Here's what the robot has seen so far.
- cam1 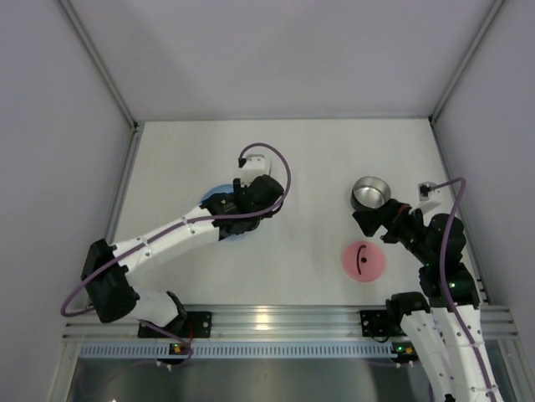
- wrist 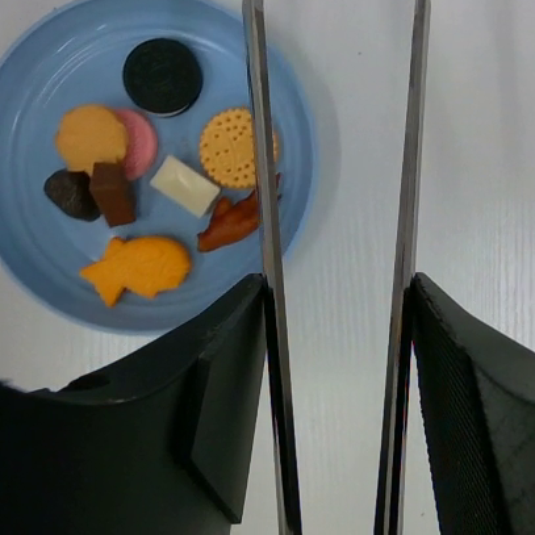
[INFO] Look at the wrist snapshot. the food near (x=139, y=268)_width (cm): 3.3
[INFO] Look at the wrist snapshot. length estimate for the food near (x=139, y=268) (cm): 6.2
